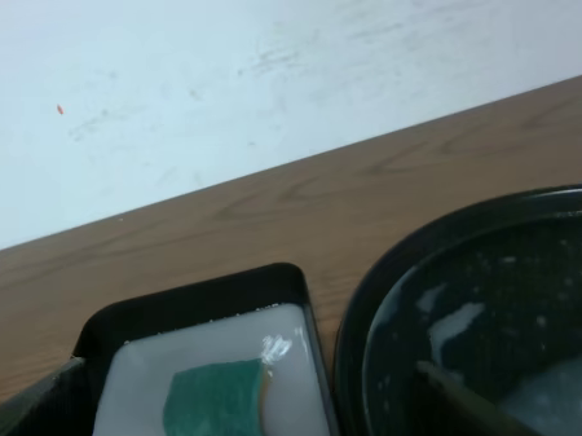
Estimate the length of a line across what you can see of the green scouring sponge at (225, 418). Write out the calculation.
True size ≈ 5.9 cm
Edge pixels: (165, 429), (259, 412)
Size in pixels = √((259 − 165)² + (429 − 412)²) = 96 px
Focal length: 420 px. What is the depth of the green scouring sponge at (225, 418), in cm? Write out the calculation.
Distance from the camera = focal length × true size / size in pixels = 420 × 5.9 / 96 = 25.8 cm
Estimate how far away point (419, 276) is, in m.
0.34
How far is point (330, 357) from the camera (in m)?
0.30
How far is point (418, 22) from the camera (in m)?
0.54
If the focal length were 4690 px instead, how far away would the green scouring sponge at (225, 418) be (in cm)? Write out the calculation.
Distance from the camera = focal length × true size / size in pixels = 4690 × 5.9 / 96 = 288.2 cm
